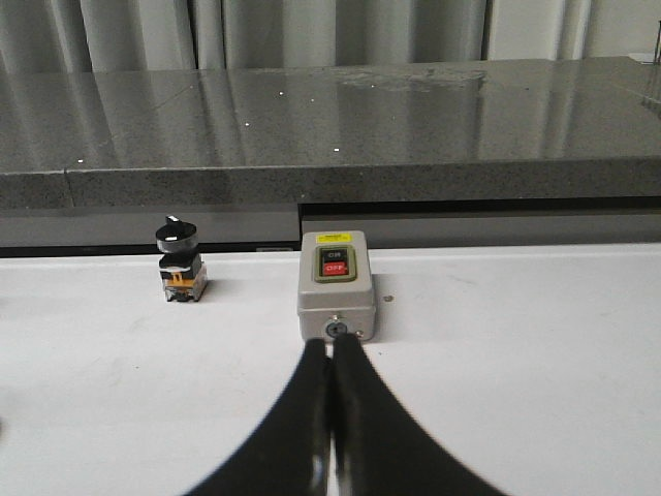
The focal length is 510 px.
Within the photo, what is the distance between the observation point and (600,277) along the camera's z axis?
18.89 inches

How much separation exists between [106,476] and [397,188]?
1.109 feet

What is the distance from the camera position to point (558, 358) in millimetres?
381

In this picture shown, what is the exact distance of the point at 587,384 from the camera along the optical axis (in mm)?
356

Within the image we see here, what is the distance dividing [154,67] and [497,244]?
33.02 inches

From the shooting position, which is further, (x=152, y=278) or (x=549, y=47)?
(x=549, y=47)

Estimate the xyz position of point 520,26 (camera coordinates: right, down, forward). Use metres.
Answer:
(0.391, -0.425, 1.042)

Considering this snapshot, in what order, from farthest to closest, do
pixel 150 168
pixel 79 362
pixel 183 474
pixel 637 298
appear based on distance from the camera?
pixel 150 168 > pixel 637 298 > pixel 79 362 > pixel 183 474

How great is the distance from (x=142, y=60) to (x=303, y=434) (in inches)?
45.49

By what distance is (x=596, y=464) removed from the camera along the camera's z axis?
0.30m

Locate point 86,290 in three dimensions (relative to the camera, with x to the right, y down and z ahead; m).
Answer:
(-0.228, 0.052, 0.484)

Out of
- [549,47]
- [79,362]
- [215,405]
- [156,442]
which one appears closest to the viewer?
[156,442]

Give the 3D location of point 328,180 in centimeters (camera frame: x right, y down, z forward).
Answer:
(0.2, -5.5, 49.8)

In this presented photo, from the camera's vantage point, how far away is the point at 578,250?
1.724 ft

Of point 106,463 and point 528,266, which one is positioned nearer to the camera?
point 106,463

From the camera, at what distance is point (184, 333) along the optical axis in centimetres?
42.2

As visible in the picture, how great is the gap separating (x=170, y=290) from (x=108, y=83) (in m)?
0.64

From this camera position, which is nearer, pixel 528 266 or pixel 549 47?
pixel 528 266

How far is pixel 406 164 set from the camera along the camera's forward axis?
1.615ft

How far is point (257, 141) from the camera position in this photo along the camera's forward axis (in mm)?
579

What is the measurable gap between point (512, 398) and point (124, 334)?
1.000ft

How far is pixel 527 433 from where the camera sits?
0.32 meters

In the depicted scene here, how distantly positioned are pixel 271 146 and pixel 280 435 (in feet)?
1.66
